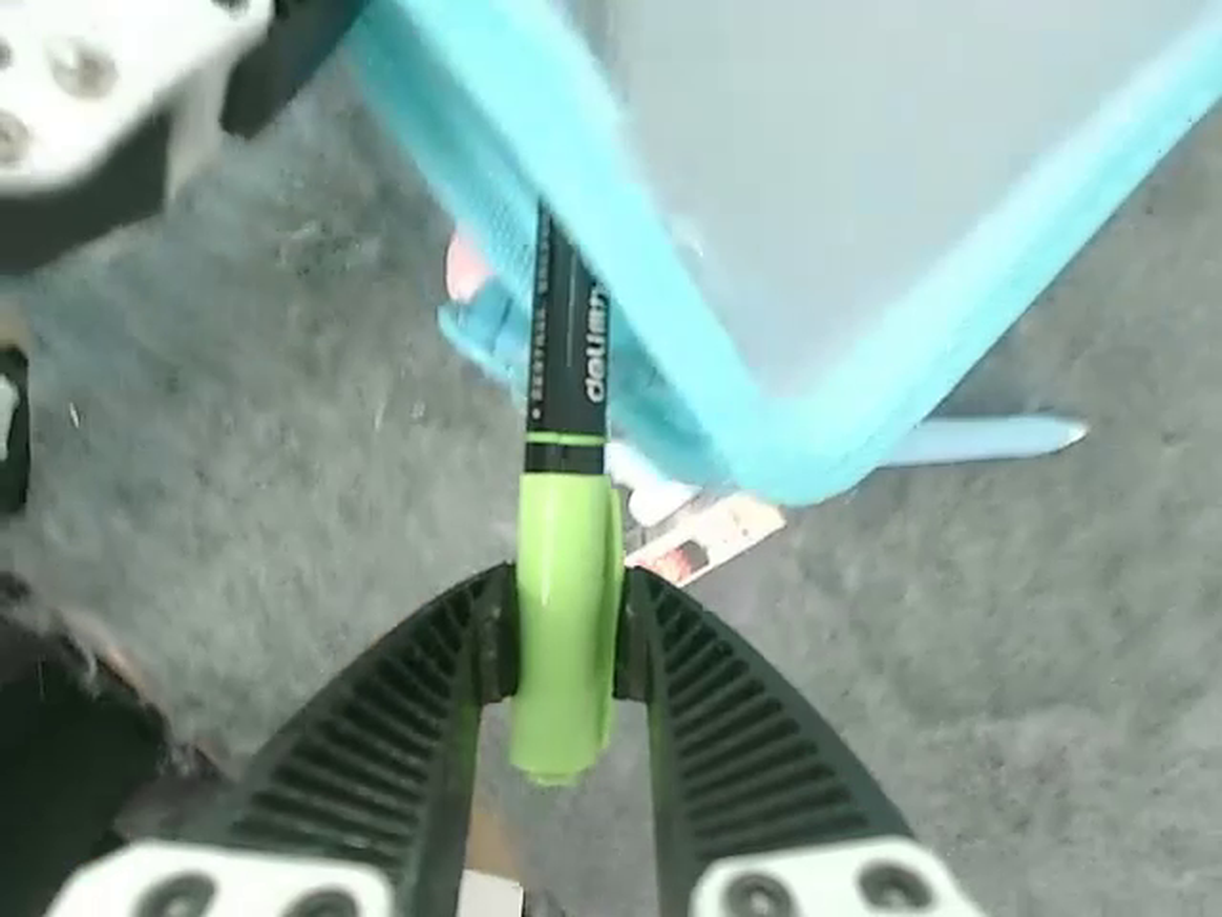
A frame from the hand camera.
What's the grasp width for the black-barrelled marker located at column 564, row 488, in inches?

0.6 inches

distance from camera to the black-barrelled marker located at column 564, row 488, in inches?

5.1 inches

